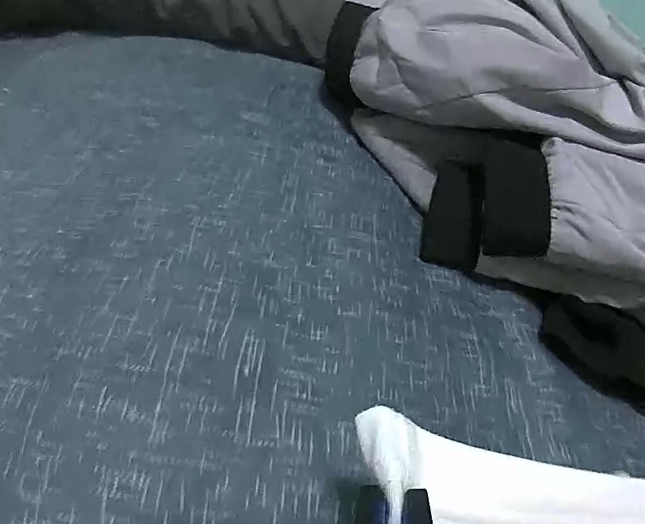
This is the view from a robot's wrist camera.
Q1. camera to point 141,267 distance pls
A1. It's roughly 9.3 inches from the lens.

Q2. closer to camera: point 218,278 or point 9,316?
A2. Point 9,316, I think.

Q3. Find the distance between point 33,110 and the camera.
A3. About 12.9 inches from the camera.

